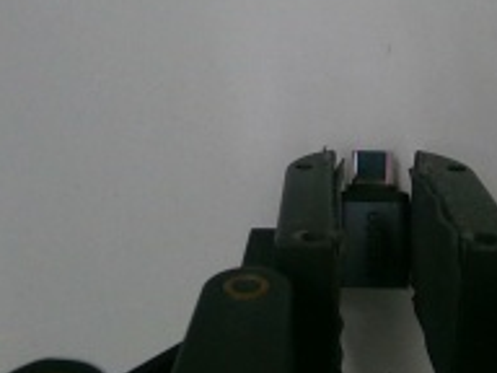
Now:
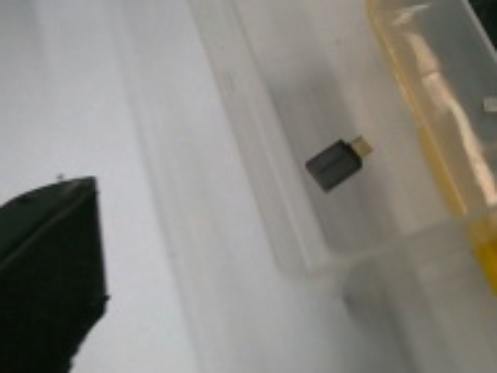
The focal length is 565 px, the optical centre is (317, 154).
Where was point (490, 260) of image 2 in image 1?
out of view
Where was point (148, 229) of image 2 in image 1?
out of view
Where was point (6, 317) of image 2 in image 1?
on the gripper
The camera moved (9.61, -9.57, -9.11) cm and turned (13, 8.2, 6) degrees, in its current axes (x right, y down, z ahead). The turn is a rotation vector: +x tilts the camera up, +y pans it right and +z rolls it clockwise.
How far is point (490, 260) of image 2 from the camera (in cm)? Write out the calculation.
Same point in image 1: out of view, so can't triangulate
Estimated depth ≈ 22.3 cm
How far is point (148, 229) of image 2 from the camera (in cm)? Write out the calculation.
Same point in image 1: out of view, so can't triangulate
Estimated depth ≈ 24.2 cm
